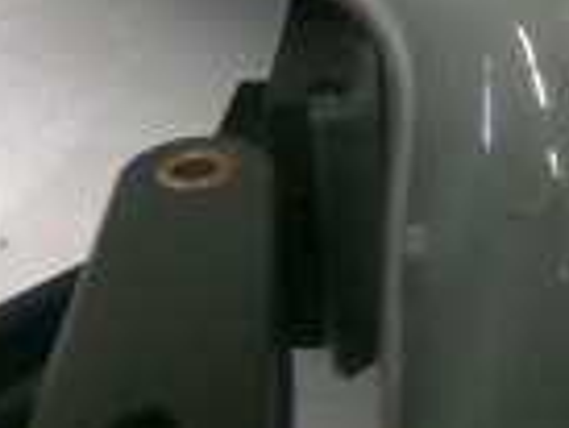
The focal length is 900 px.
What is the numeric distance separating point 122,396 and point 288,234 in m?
0.027

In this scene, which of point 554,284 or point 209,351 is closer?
point 209,351

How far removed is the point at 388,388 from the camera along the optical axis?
3.13 inches

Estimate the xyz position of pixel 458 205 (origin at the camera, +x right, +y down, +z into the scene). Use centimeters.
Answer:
(1.7, -0.1, 8.5)

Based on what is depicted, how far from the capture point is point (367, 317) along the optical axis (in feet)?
0.261

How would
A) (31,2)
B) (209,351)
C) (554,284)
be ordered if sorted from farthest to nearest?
(31,2)
(554,284)
(209,351)

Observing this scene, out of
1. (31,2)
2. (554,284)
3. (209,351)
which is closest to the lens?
(209,351)

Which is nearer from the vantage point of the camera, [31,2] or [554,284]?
[554,284]

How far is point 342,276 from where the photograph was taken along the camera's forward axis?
0.078 m

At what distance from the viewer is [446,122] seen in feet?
0.289

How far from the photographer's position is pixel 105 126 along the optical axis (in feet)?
0.362

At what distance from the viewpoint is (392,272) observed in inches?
3.16

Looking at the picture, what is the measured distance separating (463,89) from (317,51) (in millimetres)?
16

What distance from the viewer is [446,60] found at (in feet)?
0.299

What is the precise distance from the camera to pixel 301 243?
7.9 centimetres

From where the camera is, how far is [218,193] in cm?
7.2

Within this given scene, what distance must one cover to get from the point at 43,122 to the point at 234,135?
0.035 m

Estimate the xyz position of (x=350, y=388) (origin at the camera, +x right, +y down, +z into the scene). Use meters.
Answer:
(0.008, 0.020, 0.105)

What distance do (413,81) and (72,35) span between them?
4.6 cm

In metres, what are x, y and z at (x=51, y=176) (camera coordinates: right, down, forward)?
(-0.026, -0.005, 0.111)
